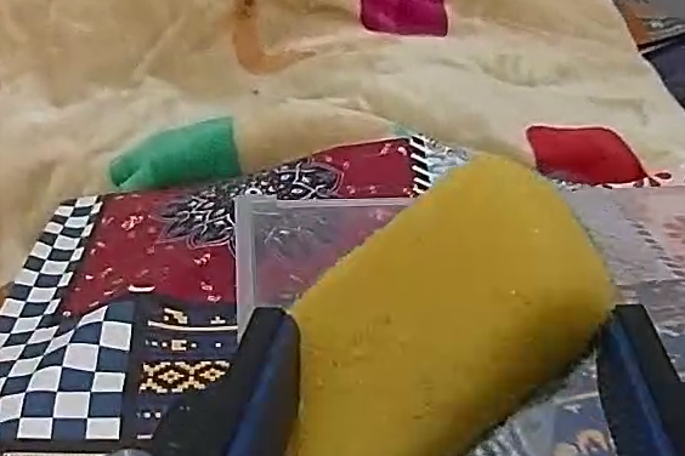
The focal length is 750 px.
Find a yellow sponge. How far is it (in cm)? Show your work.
Position in the image: (482, 292)
Endpoints: (346, 257), (488, 431)
Span in the image = sqrt((488 - 346)^2 + (431 - 257)^2) = 225 px
True span ≈ 3.7 cm
Depth = focal length * true span / span in the image = 750 * 3.7 / 225 = 12.3 cm
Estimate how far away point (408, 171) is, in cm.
47.2
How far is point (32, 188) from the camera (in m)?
0.495
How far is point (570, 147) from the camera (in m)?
0.583
